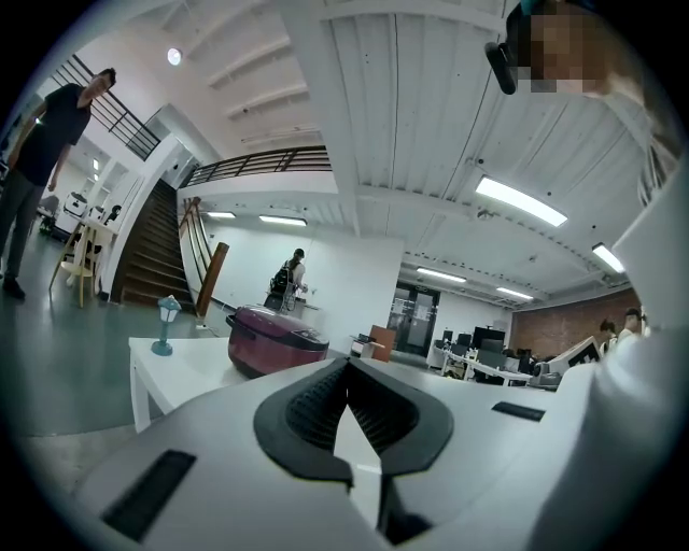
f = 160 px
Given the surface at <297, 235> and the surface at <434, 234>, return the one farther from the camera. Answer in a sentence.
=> Of the surface at <297, 235> and the surface at <434, 234>, the more remote from the camera is the surface at <297, 235>.
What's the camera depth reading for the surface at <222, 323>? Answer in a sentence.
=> The estimated depth of the surface at <222, 323> from the camera is 232 cm.
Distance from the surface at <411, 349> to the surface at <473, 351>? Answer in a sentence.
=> The distance of the surface at <473, 351> from the surface at <411, 349> is about 261 cm.
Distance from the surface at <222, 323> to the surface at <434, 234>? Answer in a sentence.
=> Measured point to point, the surface at <434, 234> and the surface at <222, 323> are 412 cm apart.
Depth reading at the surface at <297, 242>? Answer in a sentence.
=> The z-distance from the camera to the surface at <297, 242> is 362 cm.
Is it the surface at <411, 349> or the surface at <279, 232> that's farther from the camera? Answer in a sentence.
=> Depth comparison of the surface at <411, 349> and the surface at <279, 232>: the farther is the surface at <411, 349>.
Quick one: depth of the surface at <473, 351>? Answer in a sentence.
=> Measured from the camera, the surface at <473, 351> is 282 cm away.
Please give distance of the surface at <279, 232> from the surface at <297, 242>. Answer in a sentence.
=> Taking depth into account, the surface at <279, 232> and the surface at <297, 242> are 63 cm apart.
